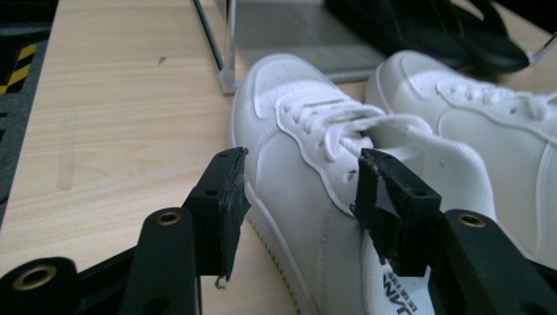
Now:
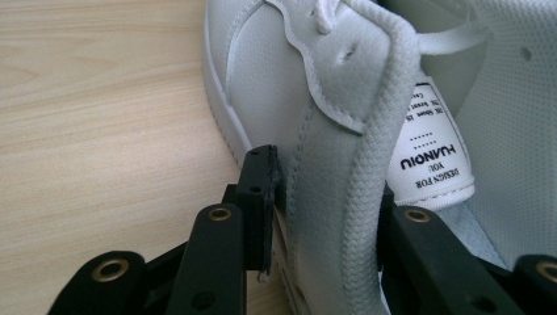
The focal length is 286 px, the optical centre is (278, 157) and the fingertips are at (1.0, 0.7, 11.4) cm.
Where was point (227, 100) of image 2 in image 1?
[256, 194]
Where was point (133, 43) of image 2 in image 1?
[177, 147]
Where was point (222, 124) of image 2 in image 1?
[252, 214]
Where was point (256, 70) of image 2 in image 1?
[278, 174]
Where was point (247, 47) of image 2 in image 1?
[271, 160]
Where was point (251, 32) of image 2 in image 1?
[273, 149]
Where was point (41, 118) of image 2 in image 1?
[109, 207]
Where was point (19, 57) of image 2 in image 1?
[93, 160]
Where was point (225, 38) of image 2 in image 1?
[253, 152]
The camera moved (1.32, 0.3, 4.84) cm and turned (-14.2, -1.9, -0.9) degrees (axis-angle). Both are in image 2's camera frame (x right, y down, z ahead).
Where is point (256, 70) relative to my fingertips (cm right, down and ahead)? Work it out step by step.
Same point in image 1: (278, 174)
Lens distortion: small
Corrected for the turn = (278, 174) rotated by (14.2, 1.9, 0.9) degrees = (288, 103)
Disparity in y = 103 - 70 = 33 px
Pixels from centre = 103 - 157 = -54 px
Depth = (focal length * move down - pixels from centre * move ahead) / disparity = (286 * 0.3 - (-54) * 4.84) / 33 = (85.8 - (-261.36)) / 33 = 347.16 / 33 = 10.5 cm
Right of the camera = (x - centre x) * depth / focal length = (256 - 278) * 10.5 / 286 = -0.8 cm
Down from the camera = (y - centre y) * depth / focal length = (70 - 157) * 10.5 / 286 = -3.2 cm
From the fingertips = (right, down, depth) - fingertips = (-0.8, -3.2, 10.5) - (1.0, 0.7, 11.4) = (-1.8, -3.9, -0.9) cm
Is that point where the fingertips would close? no
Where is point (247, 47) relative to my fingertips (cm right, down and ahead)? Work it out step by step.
Same point in image 1: (271, 160)
Lens distortion: small
Corrected for the turn = (271, 160) rotated by (14.2, 1.9, 0.9) degrees = (281, 88)
Disparity in y = 88 - 47 = 41 px
Pixels from centre = 88 - 157 = -69 px
Depth = (focal length * move down - pixels from centre * move ahead) / disparity = (286 * 0.3 - (-69) * 4.84) / 41 = (85.8 - (-333.96)) / 41 = 419.76 / 41 = 10.2 cm
Right of the camera = (x - centre x) * depth / focal length = (247 - 278) * 10.2 / 286 = -1.1 cm
Down from the camera = (y - centre y) * depth / focal length = (47 - 157) * 10.2 / 286 = -3.9 cm
From the fingertips = (right, down, depth) - fingertips = (-1.1, -3.9, 10.2) - (1.0, 0.7, 11.4) = (-2.1, -4.6, -1.2) cm
Is that point where the fingertips would close? no
